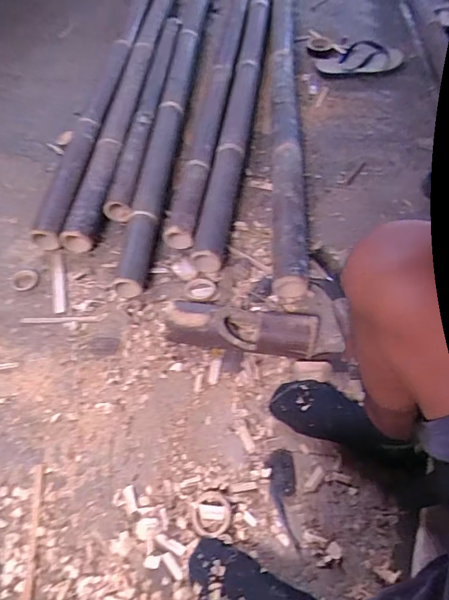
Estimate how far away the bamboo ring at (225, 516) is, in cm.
65.2
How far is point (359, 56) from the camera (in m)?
1.310
